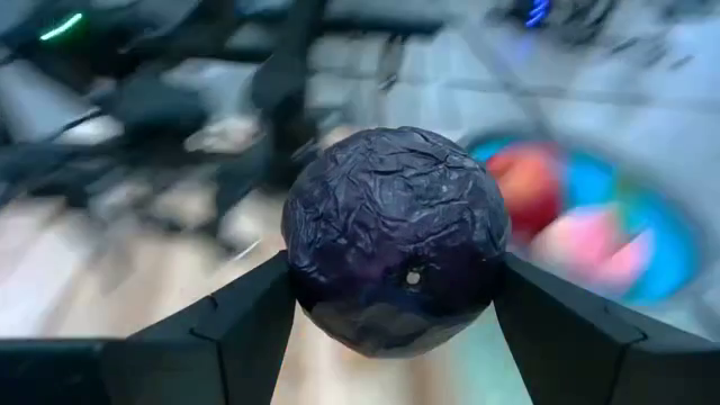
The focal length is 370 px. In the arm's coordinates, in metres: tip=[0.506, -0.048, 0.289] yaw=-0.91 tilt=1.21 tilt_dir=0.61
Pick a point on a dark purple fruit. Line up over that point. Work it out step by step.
Dark purple fruit: pixel (396, 239)
Going straight down, the gripper lands at: (396, 267)
Gap right in the picture ≈ -0.006 m
Gap up in the picture ≈ -0.012 m (measured parallel to the ground, though from here the point appears above the landing spot)
Picture right, in the arm's axes = (cos(yaw), sin(yaw)) = (cos(-0.91), sin(-0.91)) = (0.614, -0.790)
Picture up, in the arm's axes = (-sin(yaw), cos(yaw)) = (0.790, 0.614)
Move = gap right × picture right + gap up × picture up = -0.006 × (0.614, -0.790) + (-0.012) × (0.790, 0.614) = (-0.013, -0.003) m
Goal = tip + move = (0.506, -0.048) + (-0.013, -0.003) = (0.493, -0.051) m
Distance to move = √((-0.013)² + (-0.003)²) = 0.013 m
Lined up already (within 0.02 m)? 0.013 < 0.02, so yes
